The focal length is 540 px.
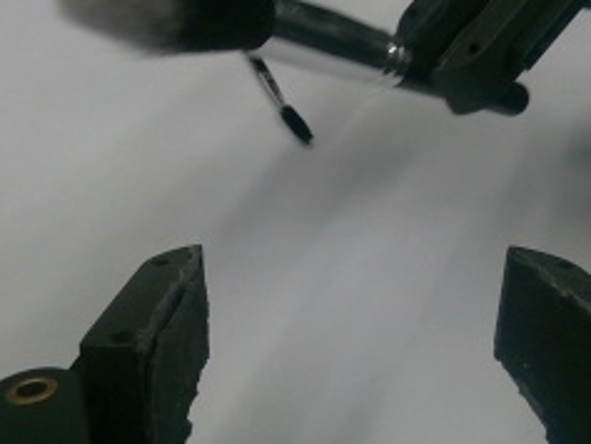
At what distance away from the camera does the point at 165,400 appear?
0.247 feet

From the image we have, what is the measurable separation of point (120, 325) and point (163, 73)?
9.61 inches

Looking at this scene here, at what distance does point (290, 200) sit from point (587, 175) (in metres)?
0.175

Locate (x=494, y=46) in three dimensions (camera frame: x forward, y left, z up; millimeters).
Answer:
(141, -52, 45)

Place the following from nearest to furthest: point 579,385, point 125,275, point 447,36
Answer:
point 579,385 → point 447,36 → point 125,275

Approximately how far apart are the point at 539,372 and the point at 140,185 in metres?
0.194

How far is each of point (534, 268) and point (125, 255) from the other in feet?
0.546

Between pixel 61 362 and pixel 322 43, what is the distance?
137 mm

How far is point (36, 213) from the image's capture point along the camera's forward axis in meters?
0.223

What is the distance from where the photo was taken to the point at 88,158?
0.247 meters

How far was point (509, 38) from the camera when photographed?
142 millimetres

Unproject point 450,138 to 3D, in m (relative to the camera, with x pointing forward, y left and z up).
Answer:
(0.303, -0.086, 0.046)

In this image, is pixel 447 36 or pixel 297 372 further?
pixel 297 372

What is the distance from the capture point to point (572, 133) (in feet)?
1.068

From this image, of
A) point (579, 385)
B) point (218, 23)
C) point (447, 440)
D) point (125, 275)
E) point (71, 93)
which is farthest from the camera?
point (71, 93)

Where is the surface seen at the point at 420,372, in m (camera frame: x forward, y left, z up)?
(0.207, -0.048, -0.059)

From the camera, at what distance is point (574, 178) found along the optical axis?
0.984 feet

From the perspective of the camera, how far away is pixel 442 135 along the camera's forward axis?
303 millimetres

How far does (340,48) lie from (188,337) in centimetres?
8.1

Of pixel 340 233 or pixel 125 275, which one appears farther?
pixel 340 233

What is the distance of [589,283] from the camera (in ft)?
0.280

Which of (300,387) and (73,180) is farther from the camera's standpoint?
(73,180)

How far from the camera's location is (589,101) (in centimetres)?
35.2
